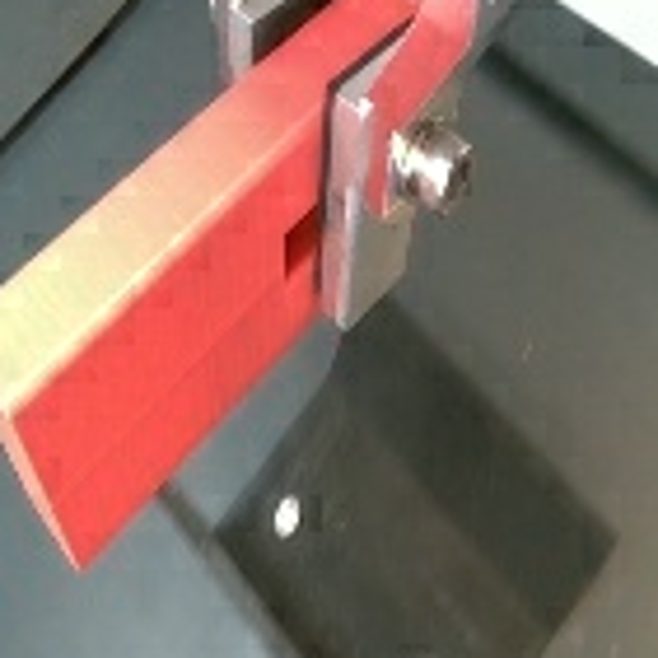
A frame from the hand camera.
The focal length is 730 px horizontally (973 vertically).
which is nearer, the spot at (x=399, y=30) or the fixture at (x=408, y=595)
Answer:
The spot at (x=399, y=30) is closest.
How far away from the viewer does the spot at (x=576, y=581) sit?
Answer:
The spot at (x=576, y=581) sits about 272 mm away.
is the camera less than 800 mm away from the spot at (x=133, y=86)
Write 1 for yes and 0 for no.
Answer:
1
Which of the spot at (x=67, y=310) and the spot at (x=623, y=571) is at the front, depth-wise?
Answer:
Looks like the spot at (x=67, y=310).
